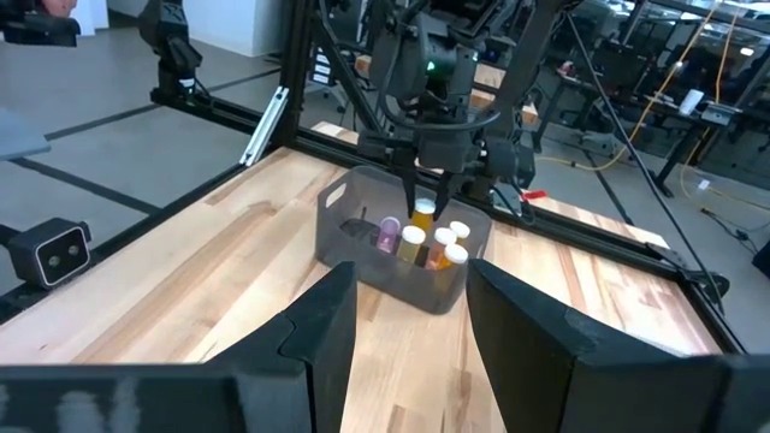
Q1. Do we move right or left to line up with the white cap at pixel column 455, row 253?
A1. Right.

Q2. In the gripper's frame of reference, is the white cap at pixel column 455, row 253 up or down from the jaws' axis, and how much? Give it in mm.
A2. Down: 136 millimetres.

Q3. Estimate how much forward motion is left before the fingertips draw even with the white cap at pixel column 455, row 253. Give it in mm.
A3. 295 millimetres.

